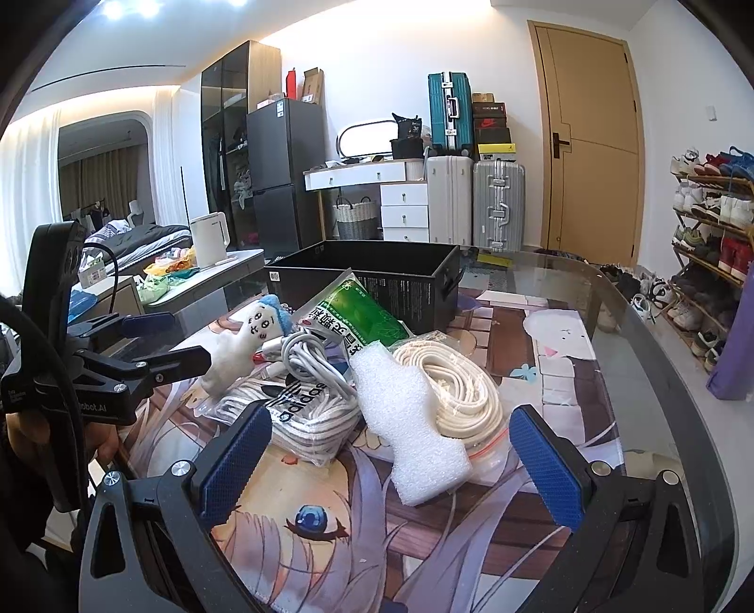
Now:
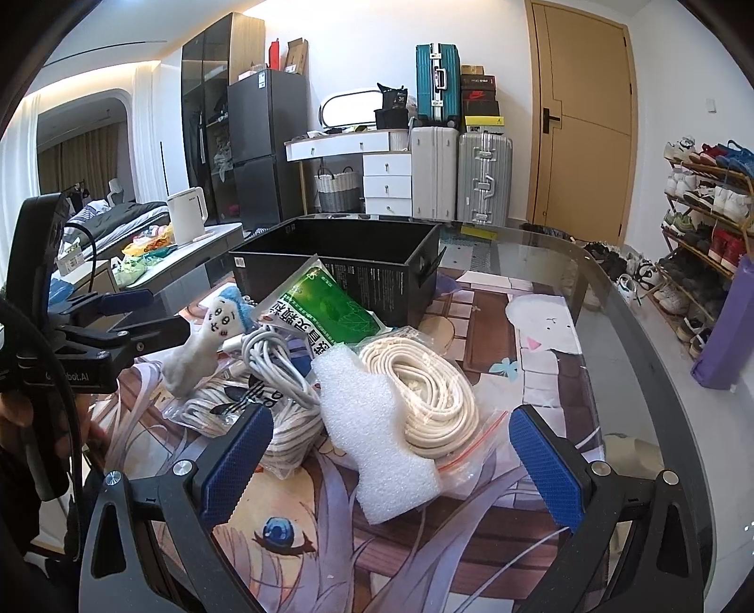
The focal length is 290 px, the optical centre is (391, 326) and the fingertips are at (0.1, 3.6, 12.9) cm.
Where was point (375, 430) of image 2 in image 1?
[409, 415]
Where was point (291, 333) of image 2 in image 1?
[328, 337]
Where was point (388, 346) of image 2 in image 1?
[418, 347]
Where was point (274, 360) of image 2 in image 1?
[315, 358]
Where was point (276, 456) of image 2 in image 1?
[314, 445]
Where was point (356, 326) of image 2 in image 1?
[387, 332]
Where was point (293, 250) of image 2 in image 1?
[327, 265]
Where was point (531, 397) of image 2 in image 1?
[549, 397]
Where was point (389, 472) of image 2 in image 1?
[422, 452]
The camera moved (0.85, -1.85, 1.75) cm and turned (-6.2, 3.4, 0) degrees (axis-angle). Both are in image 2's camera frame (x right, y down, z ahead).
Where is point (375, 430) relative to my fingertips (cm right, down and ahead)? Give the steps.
In image 1: (409, 415)
Lens distortion: small
With the camera's turn undone = (409, 415) rotated by (6.2, -3.4, 0) degrees = (392, 382)
Shift in y = 382 - 430 = -48 px
Pixels from centre = 382 - 326 = 56 px
Depth = (focal length × move down - pixels from centre × move ahead) / shift = (290 × (-1.85) - 56 × 1.75) / (-48) = (-536.5 - 98) / (-48) = -634.5 / (-48) = 13.2 cm
Right of the camera ≈ -0.8 cm
Down from the camera ≈ 4.9 cm
Offset = (right, down, depth) - fingertips = (-0.8, 4.9, 13.2) - (0.1, 3.6, 12.9) = (-0.9, 1.3, 0.3) cm
Would closing now pinch that exact spot? maybe
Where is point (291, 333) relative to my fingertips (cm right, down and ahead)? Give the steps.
In image 1: (328, 337)
Lens distortion: small
With the camera's turn undone = (328, 337) rotated by (6.2, -3.4, 0) degrees = (310, 306)
Shift in y = 306 - 333 = -27 px
Pixels from centre = 306 - 326 = -20 px
Depth = (focal length × move down - pixels from centre × move ahead) / shift = (290 × (-1.85) - (-20) × 1.75) / (-27) = (-536.5 - (-35)) / (-27) = -501.5 / (-27) = 18.6 cm
Right of the camera ≈ -6.7 cm
Down from the camera ≈ 0.4 cm
Offset = (right, down, depth) - fingertips = (-6.7, 0.4, 18.6) - (0.1, 3.6, 12.9) = (-6.8, -3.2, 5.7) cm
Would closing now pinch that exact spot? no
